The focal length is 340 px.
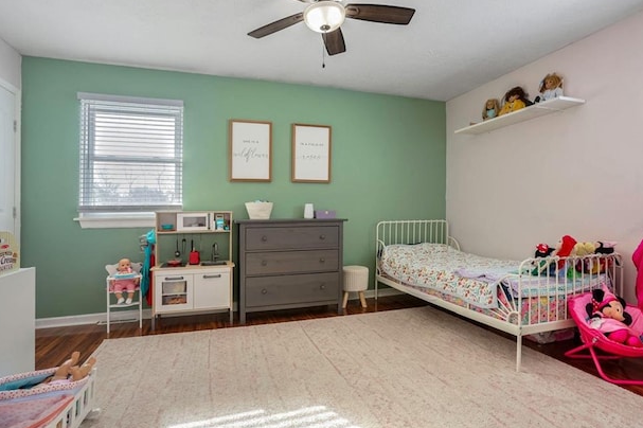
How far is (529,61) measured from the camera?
12.1ft

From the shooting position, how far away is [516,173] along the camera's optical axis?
12.9ft

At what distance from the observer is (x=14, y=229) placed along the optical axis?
3.34m

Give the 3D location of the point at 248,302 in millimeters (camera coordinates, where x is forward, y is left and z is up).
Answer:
(3659, 789, -955)

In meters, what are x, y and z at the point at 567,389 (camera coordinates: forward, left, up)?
(2.26, -1.63, -1.16)

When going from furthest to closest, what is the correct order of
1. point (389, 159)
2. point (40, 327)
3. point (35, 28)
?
point (389, 159) → point (40, 327) → point (35, 28)

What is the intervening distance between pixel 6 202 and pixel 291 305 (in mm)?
2971

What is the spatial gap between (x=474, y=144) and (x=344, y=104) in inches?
71.5

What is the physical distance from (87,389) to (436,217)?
177 inches

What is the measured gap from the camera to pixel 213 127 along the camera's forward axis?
4013mm

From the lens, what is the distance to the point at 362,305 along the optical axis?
13.9 ft

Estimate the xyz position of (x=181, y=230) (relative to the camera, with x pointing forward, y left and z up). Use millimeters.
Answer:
(3625, 1497, -175)

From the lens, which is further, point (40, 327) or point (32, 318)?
point (40, 327)

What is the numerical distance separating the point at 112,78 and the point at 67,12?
3.36 feet

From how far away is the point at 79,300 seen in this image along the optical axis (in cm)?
362

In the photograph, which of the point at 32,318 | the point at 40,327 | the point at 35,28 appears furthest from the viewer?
the point at 40,327

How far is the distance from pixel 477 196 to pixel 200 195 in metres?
3.53

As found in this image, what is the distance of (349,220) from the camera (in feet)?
15.2

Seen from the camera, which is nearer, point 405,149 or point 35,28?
point 35,28

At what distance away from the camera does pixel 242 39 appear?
10.4 feet

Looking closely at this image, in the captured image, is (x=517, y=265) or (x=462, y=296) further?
(x=517, y=265)

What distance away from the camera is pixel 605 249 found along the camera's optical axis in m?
2.85

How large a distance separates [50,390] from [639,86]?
14.7 feet
